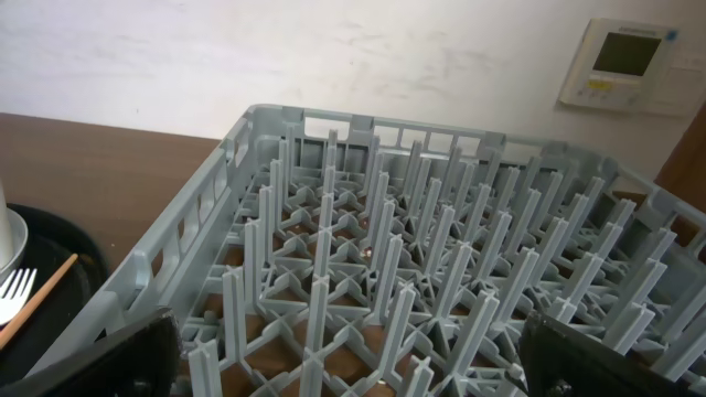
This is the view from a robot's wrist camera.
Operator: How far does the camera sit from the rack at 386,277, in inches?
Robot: 11.2 in.
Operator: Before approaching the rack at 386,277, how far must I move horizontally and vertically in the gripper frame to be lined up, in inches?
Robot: Right by 1.1 in / down by 4.1 in.
